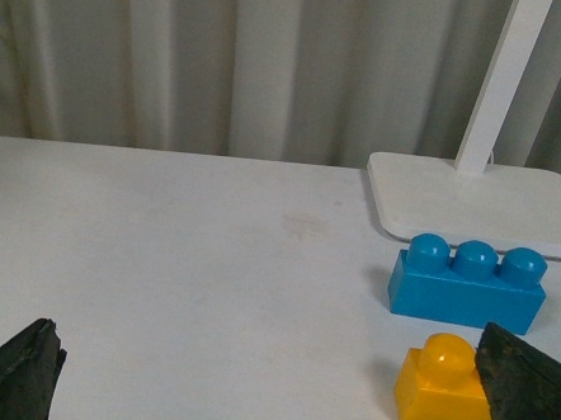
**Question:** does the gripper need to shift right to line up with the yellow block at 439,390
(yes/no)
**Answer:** yes

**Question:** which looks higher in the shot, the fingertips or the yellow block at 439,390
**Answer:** the fingertips

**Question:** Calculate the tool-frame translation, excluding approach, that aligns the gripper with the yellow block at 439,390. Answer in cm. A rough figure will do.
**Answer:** right 11, down 14

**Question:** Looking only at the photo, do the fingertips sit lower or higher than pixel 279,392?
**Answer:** higher

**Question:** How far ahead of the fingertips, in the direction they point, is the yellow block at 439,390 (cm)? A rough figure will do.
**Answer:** 12

